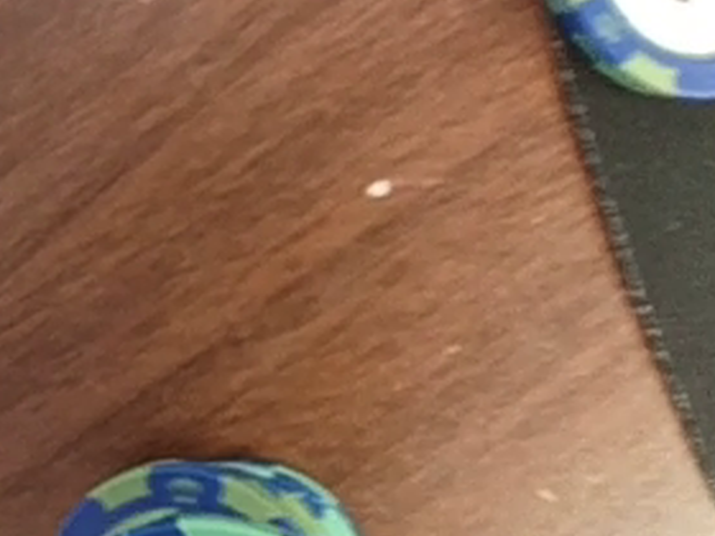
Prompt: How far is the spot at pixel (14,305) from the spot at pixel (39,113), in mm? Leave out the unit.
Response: 32

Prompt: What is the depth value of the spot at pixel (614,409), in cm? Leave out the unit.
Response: 13.5

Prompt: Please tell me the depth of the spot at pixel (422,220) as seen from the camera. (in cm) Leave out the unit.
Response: 13.4

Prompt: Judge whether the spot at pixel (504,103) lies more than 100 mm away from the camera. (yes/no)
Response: Yes.

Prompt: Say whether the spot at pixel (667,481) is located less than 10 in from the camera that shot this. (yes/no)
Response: Yes.

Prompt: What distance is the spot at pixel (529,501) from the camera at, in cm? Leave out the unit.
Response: 13.4

